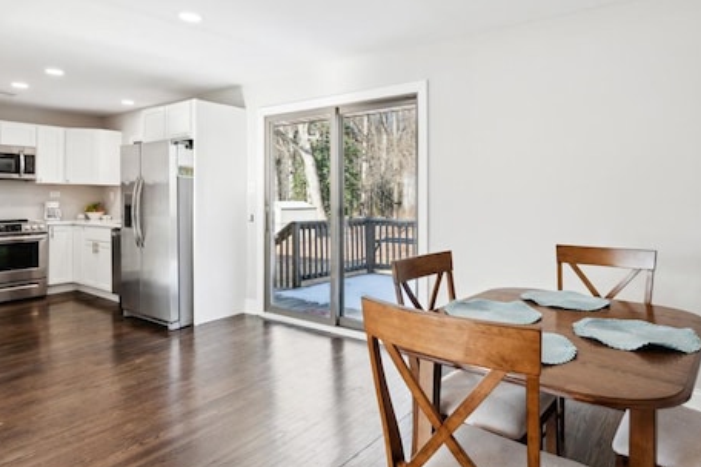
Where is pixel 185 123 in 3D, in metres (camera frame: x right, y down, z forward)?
(-1.64, -1.09, 4.70)

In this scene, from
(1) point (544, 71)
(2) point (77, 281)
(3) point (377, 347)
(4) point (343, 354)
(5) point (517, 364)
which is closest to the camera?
(5) point (517, 364)

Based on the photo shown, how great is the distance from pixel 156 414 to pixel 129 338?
1.72m

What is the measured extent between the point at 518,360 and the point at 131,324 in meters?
4.58

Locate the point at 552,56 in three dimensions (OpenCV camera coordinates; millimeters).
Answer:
(1362, -1196, 3152)

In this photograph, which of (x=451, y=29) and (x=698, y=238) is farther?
(x=451, y=29)

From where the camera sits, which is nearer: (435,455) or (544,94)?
(435,455)

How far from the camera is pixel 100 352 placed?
387 cm

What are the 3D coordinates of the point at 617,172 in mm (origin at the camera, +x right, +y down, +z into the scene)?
(1678, -382, 2953)

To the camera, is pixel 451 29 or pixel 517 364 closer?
pixel 517 364

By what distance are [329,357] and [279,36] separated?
252 cm

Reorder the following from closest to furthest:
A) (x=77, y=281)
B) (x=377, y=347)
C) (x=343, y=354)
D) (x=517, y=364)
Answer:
(x=517, y=364)
(x=377, y=347)
(x=343, y=354)
(x=77, y=281)

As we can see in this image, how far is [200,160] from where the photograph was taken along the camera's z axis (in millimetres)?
4640

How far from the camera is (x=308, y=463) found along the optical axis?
2259 millimetres

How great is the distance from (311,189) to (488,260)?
6.39ft

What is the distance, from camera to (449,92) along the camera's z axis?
361cm

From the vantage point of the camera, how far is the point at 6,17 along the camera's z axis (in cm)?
320

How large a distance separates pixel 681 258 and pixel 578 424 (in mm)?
1154

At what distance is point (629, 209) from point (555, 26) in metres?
1.30

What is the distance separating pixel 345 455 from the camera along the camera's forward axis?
2321 mm

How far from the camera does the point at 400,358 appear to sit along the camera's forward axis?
1181 millimetres

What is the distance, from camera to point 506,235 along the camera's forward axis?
3384 mm

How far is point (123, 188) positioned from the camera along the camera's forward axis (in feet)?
16.3
